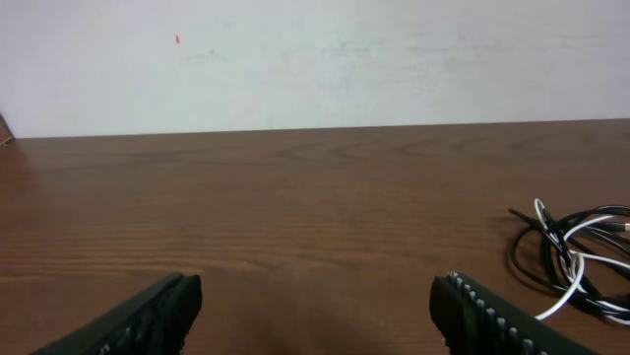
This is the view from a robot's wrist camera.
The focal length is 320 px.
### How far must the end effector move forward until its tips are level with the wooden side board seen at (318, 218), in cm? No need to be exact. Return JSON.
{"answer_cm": 25}

